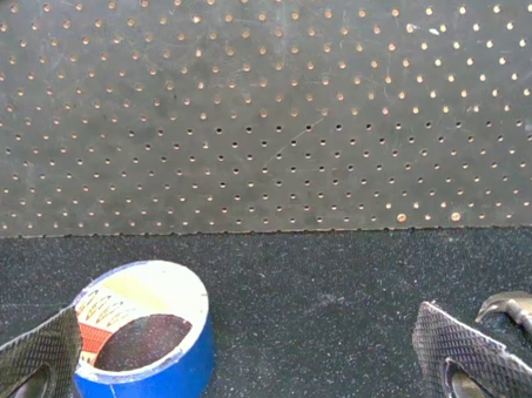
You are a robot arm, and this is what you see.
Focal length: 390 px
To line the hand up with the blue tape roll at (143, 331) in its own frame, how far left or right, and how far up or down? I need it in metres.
left 0.078 metres, down 0.147 metres
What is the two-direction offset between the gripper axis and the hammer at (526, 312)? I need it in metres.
right 0.186 metres, down 0.121 metres
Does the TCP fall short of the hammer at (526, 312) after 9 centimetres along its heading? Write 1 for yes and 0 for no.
1
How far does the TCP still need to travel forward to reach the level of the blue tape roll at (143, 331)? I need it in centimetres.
12.2 centimetres
